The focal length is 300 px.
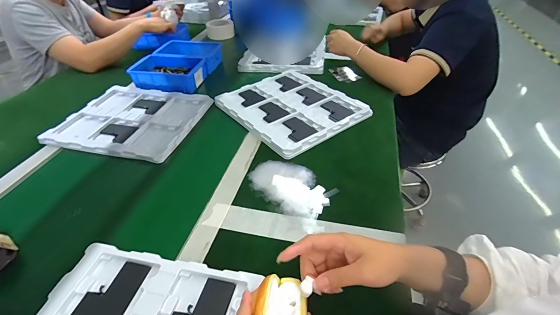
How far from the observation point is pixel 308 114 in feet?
2.467

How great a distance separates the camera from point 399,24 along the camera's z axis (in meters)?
1.167

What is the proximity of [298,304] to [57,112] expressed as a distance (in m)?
0.851

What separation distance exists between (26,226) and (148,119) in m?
0.348

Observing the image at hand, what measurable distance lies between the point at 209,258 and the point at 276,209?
13.9 cm

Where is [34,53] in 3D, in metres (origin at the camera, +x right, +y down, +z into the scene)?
(-0.828, -0.350, 1.007)

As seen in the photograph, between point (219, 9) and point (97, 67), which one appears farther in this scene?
point (219, 9)

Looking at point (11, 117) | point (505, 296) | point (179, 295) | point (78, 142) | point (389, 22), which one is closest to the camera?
point (505, 296)

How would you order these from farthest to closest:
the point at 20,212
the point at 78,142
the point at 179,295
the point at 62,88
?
the point at 62,88
the point at 78,142
the point at 20,212
the point at 179,295

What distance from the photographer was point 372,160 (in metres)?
0.619

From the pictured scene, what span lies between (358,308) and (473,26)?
0.818m

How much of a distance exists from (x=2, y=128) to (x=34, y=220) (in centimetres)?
37.9

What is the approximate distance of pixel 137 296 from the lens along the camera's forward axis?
0.398 meters

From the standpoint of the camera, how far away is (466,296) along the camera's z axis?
0.350m

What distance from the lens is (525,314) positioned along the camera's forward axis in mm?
248

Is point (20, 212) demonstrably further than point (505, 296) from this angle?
Yes

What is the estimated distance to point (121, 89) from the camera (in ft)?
2.923

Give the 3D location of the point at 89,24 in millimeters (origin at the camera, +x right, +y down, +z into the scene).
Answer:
(-776, -541, 1218)

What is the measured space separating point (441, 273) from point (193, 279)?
0.312 m

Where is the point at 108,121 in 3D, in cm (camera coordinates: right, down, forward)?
(-44.0, -9.2, 76.7)

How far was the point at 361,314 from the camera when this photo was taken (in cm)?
36.7

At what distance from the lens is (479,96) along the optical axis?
3.139 feet

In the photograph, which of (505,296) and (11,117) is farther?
(11,117)
